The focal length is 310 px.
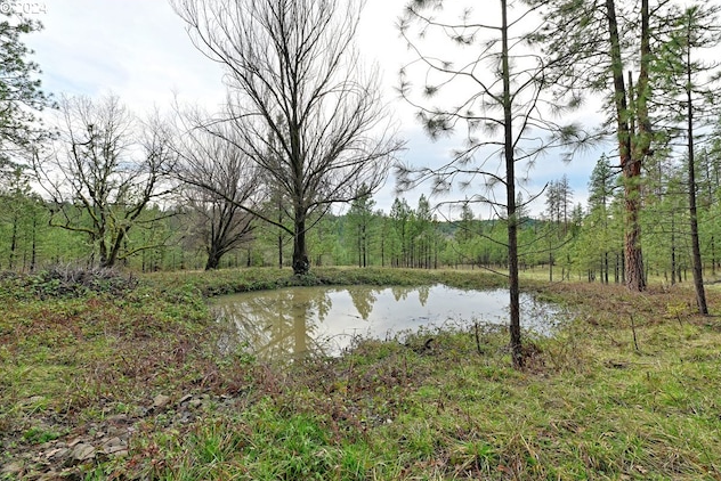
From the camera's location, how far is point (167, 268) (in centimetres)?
3229

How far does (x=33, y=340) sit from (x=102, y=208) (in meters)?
10.2

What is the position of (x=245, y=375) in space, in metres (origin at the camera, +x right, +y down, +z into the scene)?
(-1.33, 1.56, 3.56)

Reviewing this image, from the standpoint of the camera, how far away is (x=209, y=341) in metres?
5.18

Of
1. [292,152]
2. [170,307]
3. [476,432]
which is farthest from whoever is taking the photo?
[292,152]

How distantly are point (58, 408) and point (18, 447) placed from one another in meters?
0.56

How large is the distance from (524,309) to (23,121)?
14924 millimetres

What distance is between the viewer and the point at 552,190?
375cm

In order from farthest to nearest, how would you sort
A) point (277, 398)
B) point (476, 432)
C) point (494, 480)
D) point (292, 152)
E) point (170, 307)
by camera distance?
point (292, 152) > point (170, 307) > point (277, 398) > point (476, 432) > point (494, 480)

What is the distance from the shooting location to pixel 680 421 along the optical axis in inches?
89.9

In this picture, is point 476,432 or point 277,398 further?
point 277,398

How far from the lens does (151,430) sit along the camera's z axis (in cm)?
226

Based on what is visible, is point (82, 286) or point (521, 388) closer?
point (521, 388)

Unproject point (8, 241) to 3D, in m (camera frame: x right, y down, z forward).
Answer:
(-23.71, 0.03, 20.80)

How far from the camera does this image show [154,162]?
40.6 feet

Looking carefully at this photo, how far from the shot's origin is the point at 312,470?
6.17ft

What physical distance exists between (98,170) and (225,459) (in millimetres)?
14670

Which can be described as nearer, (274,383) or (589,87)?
(274,383)

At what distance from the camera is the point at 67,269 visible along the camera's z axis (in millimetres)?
7366

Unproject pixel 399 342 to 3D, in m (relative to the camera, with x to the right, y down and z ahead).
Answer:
(0.70, 1.82, 5.47)

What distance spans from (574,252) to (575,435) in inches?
1080

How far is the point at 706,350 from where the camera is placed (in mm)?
3838

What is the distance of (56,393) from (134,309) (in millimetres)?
3671
